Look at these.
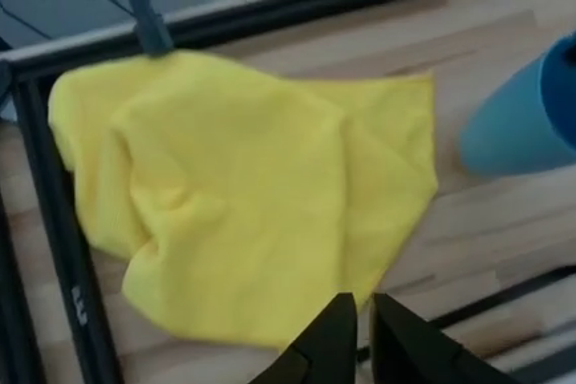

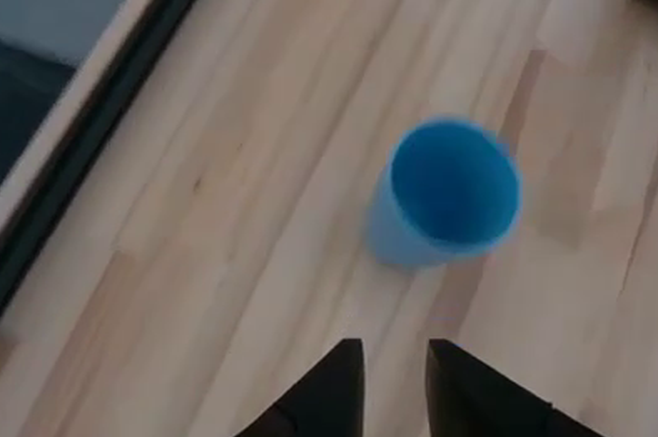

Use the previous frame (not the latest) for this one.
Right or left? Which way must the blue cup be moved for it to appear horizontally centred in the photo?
left
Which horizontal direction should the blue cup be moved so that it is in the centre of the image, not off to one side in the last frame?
left
